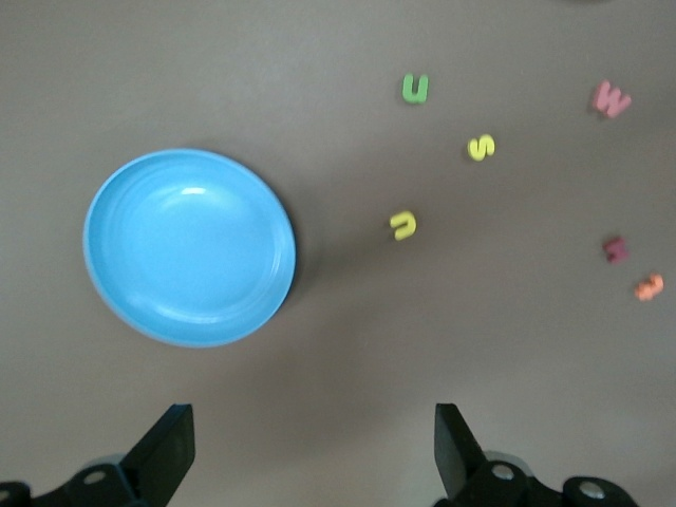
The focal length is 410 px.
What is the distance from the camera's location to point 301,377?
1.538 feet

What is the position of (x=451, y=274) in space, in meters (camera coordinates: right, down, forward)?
(0.120, 0.017, 0.445)

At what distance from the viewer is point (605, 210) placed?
43.8 cm

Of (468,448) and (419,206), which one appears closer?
(468,448)

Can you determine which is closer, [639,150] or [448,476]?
[448,476]

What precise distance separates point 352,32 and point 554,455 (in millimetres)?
563

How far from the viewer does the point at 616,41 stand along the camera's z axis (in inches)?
15.24

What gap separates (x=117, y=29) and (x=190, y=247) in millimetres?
201

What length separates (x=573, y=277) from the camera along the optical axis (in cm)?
45.9

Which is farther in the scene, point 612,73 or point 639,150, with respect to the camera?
point 639,150

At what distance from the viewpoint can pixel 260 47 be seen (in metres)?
0.363

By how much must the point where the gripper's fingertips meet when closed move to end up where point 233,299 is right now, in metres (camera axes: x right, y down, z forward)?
(-0.102, -0.019, 0.263)

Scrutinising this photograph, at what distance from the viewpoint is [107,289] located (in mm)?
398

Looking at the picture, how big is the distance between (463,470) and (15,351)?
0.498 m

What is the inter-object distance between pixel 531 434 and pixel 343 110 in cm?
46.0

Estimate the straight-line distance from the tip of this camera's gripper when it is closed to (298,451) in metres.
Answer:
0.381

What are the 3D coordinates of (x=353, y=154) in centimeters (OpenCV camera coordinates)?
(1.2, -10.1, 39.8)

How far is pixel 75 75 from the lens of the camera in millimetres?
358

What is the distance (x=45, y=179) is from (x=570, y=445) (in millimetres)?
679

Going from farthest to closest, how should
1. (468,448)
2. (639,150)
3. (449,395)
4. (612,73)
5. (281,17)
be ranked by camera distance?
(449,395) > (639,150) > (612,73) > (281,17) > (468,448)

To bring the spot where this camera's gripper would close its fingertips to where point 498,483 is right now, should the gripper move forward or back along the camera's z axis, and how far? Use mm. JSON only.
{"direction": "back", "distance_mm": 64}

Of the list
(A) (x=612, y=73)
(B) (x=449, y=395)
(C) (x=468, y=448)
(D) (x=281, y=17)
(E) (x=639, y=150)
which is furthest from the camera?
(B) (x=449, y=395)

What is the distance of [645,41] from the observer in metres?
0.389

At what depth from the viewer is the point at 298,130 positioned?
387 mm

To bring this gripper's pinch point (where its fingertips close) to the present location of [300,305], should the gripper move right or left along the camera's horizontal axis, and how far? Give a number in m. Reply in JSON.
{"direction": "left", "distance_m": 0.034}

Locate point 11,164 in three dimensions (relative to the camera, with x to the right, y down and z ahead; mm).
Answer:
(-306, -87, 376)

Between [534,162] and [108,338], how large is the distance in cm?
48.4
